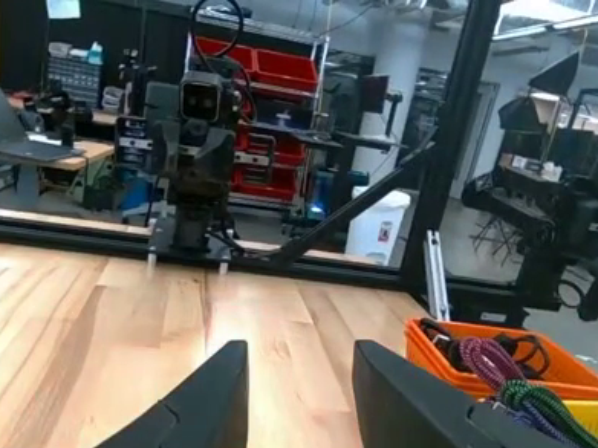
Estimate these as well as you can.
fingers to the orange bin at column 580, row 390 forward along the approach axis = 26 cm.
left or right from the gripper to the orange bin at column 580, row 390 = Right.
